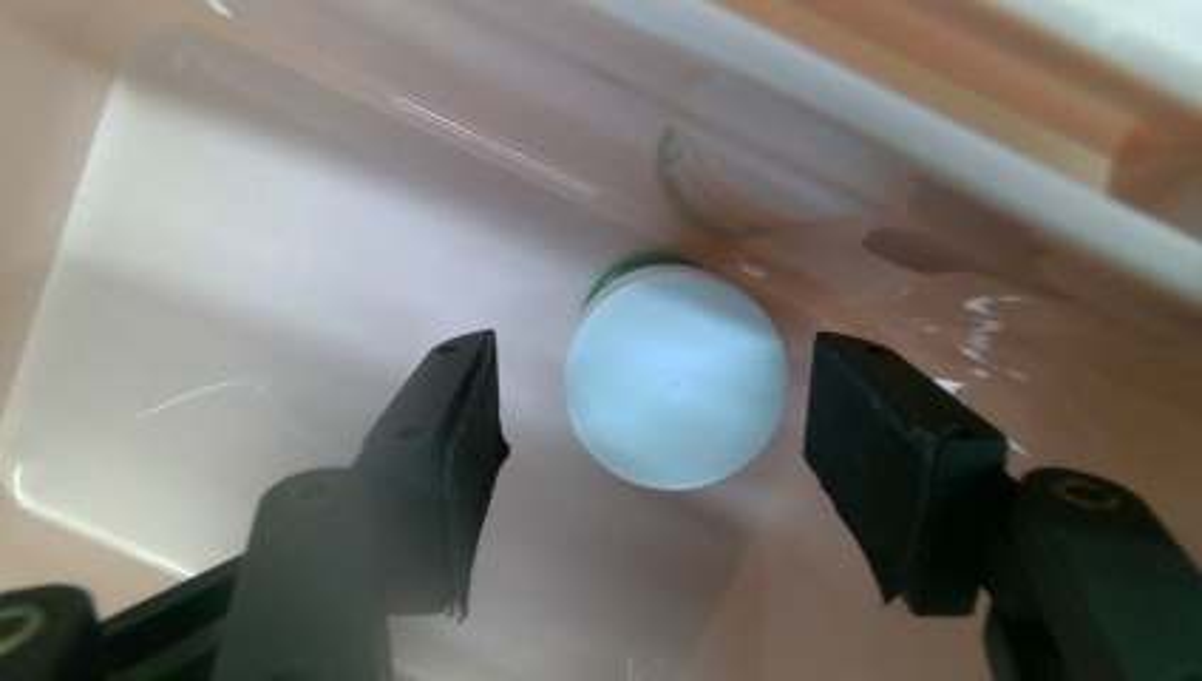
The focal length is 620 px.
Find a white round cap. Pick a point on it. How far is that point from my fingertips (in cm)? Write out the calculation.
Where the fingertips would meet: pixel (648, 375), depth ≈ 11.2 cm
White round cap: pixel (676, 378), depth ≈ 11.0 cm
Ahead = object depth - fingertip depth = 11.0 - 11.2 = -0.2 cm
Right of the fingertips ≈ 0.5 cm
Down from the fingertips ≈ 0.0 cm
Straight-line distance = √(ahead² + right² + down²) = √((-0.2)² + 0.5² + 0.0²) = 0.5 cm
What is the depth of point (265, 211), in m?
0.160
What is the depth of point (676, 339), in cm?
10.8
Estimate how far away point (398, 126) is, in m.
0.156
